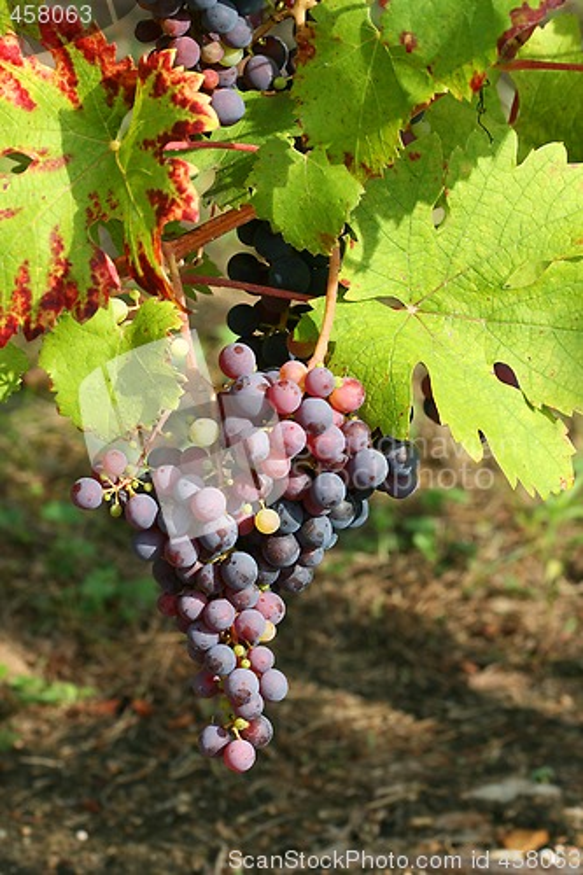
Q1. How far into the scene is the grape stem at pixel 198,237, counting from the camera? Answer in metres. Tell me briefly.
A1. Estimated at 0.789 m.

Q2. What's the range from the camera to the grape bunch at pixel 247,524? Answer in metres. Tell me briefly.
A2. Around 0.753 m.

Q3. Guess how far the spot at pixel 555,314 is from the lens. Answer in metres. Tell me briefly.
A3. Somewhere near 0.788 m.

Q4. Measure the spot at pixel 459,221 to the green leaf at pixel 114,370, straight line. Answer in metres. Tell me briefly.
A4. They're about 0.163 m apart.

Q5. Quick one: depth of the green leaf at pixel 114,370? Answer in metres. Tell me briefly.
A5. It's roughly 0.750 m from the lens.

Q6. How far into the scene is the vine leaf at pixel 471,300, counting from the camera? Answer in metres. Tell me briefly.
A6. Depth: 0.789 m.

